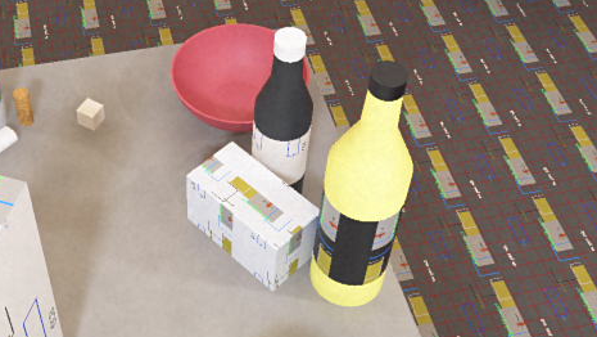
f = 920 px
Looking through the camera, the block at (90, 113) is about 106.2 cm away.
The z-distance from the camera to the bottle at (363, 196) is 81.4 cm.
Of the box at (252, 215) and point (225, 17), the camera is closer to the box at (252, 215).
